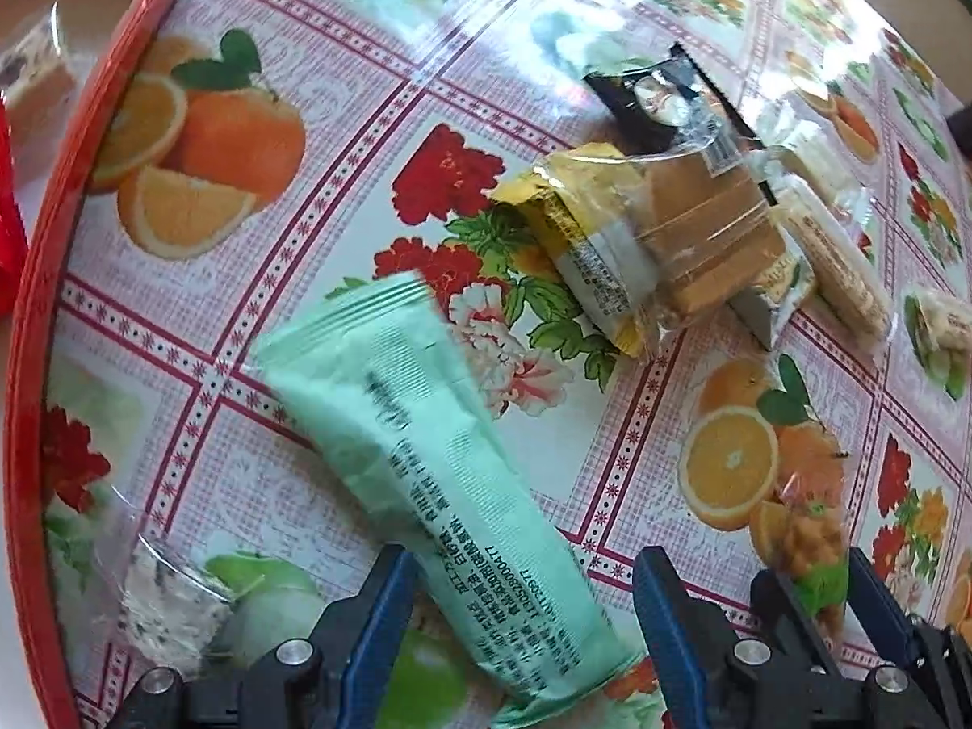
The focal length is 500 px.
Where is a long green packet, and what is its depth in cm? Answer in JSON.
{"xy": [370, 370], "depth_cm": 11.7}
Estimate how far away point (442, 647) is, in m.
0.134
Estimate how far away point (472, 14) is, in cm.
14.8
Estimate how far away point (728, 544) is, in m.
0.165
